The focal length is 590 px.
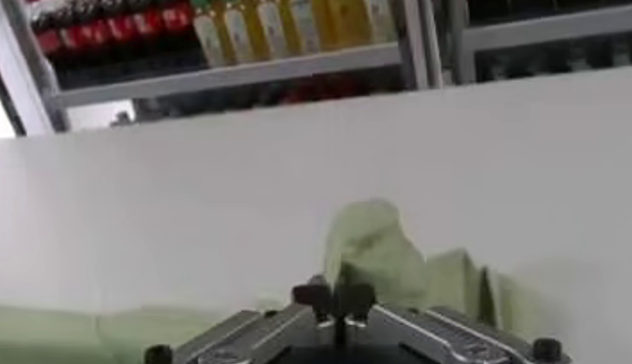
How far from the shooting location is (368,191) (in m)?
0.465

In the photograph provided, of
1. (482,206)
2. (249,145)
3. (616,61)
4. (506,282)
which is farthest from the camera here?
(616,61)

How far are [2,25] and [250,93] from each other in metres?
1.311

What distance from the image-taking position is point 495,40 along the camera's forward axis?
3.300 ft

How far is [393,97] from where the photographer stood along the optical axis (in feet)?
2.086

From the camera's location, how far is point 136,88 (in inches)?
51.41

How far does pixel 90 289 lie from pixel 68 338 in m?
0.103

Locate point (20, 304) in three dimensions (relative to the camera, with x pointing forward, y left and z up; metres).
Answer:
(0.445, 0.221, -0.091)

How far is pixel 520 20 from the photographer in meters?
0.990

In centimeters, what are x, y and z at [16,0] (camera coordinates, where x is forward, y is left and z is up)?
(210.6, 107.5, 65.1)

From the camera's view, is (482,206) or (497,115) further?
(497,115)

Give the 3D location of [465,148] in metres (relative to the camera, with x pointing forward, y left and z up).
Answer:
(0.490, -0.124, 0.028)

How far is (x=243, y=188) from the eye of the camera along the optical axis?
52.7 centimetres

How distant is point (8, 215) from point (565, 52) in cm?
102.3

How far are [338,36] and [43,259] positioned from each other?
765 mm

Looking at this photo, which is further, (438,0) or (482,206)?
(438,0)

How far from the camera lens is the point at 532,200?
0.401 meters

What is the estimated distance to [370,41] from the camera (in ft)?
3.638

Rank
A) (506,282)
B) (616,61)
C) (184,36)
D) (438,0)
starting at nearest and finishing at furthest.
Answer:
1. (506,282)
2. (438,0)
3. (616,61)
4. (184,36)

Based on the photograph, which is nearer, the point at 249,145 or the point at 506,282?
the point at 506,282

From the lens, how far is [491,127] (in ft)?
1.679

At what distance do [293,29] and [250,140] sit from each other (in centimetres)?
58.5

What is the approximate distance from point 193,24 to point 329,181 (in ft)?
2.718
